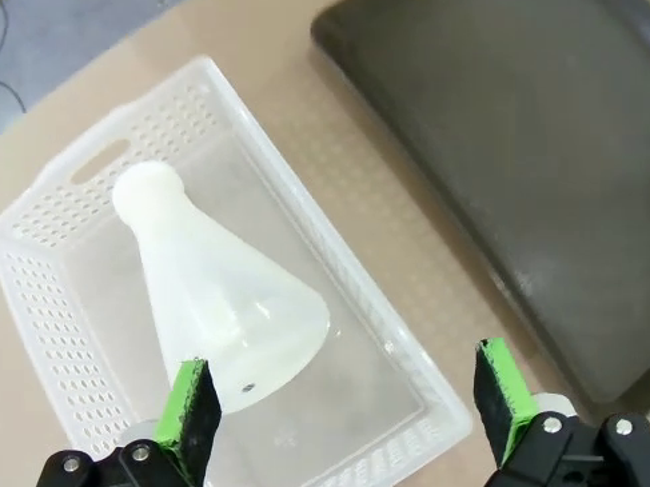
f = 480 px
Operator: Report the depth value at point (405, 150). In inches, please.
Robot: Looks like 13.1 in.
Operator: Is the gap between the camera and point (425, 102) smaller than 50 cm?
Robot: Yes.
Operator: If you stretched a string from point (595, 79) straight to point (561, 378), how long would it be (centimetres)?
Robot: Looks like 23.7 cm.
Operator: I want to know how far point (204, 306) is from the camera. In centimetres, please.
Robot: Somewhere near 25.2 cm.
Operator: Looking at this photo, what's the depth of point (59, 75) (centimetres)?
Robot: Close to 146.4 cm.
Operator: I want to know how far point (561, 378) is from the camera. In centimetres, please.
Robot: It's roughly 29.3 cm from the lens.
